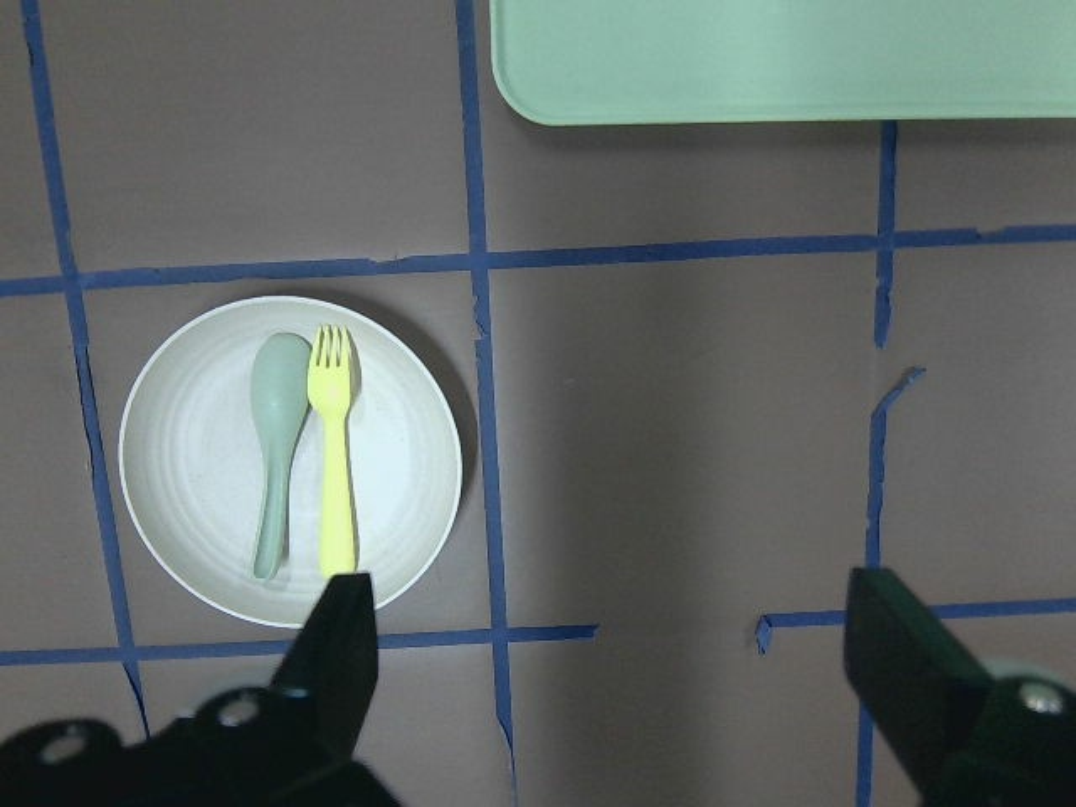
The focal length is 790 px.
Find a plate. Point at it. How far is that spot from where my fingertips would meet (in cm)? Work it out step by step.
Where the fingertips would meet: pixel (607, 591), depth: about 15.9 cm
Plate: pixel (189, 441), depth: about 47.9 cm
Forward = object depth - fingertip depth = 47.9 - 15.9 = 32.0 cm
Right of the fingertips: about -23.2 cm
Down from the fingertips: about -1.4 cm
Total distance = sqrt(forward^2 + right^2 + down^2) = sqrt(32.0^2 + (-23.2)^2 + (-1.4)^2) = 39.5 cm
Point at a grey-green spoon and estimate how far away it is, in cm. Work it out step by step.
Position in the image: (278, 379)
Edge pixels: (274, 574), (281, 334)
Size in pixels = sqrt((281 - 274)^2 + (574 - 334)^2) = 240 px
Actual size: about 15.1 cm
Depth = focal length * actual size / size in pixels = 790 * 15.1 / 240 = 49.7 cm
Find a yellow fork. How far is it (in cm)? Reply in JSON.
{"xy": [330, 382], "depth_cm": 46.1}
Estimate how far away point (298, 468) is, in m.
0.49
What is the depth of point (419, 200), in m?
0.46
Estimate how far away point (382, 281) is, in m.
0.47
